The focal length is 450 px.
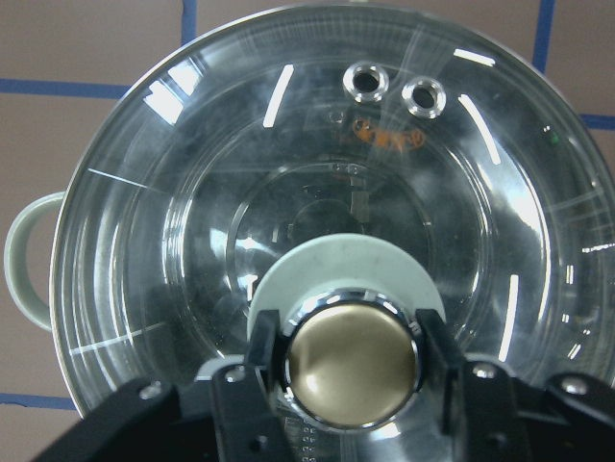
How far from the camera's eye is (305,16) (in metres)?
0.179

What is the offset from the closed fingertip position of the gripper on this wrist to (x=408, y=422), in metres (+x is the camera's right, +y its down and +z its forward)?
(0.027, 0.040, 0.024)

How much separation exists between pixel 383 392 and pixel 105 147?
0.143m

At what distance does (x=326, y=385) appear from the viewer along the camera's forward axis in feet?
0.434

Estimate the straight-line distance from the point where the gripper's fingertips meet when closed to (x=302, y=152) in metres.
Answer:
0.085

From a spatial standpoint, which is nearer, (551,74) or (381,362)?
(381,362)

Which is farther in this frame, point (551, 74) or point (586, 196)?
point (551, 74)

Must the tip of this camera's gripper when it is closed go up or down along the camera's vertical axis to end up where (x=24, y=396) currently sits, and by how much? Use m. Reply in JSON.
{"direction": "down", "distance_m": 0.089}

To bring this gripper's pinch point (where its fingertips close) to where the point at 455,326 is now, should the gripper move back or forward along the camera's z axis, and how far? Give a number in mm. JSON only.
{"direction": "forward", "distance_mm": 46}

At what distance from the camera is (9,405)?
34.3cm

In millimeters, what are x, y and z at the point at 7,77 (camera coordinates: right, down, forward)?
(-212, -105, 308)

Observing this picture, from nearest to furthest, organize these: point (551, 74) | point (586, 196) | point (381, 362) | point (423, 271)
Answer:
1. point (381, 362)
2. point (423, 271)
3. point (586, 196)
4. point (551, 74)

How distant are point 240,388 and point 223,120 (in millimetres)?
125

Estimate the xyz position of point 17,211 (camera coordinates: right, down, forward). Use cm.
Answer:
(-21.4, -1.3, 32.2)

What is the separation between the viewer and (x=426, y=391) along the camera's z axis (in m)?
0.152

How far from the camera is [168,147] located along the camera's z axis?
19.4 cm

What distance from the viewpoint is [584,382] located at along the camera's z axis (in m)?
0.104

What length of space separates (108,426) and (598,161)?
18.7 cm

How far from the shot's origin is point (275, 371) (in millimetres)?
134

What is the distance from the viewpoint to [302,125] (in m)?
0.196

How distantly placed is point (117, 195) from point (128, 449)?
0.404ft

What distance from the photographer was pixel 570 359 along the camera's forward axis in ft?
0.619

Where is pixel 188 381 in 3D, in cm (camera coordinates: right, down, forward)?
(-5.9, 7.0, 20.8)

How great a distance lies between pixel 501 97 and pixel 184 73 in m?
0.130

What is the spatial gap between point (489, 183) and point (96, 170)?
16.5cm

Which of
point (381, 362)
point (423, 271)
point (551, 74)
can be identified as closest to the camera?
point (381, 362)
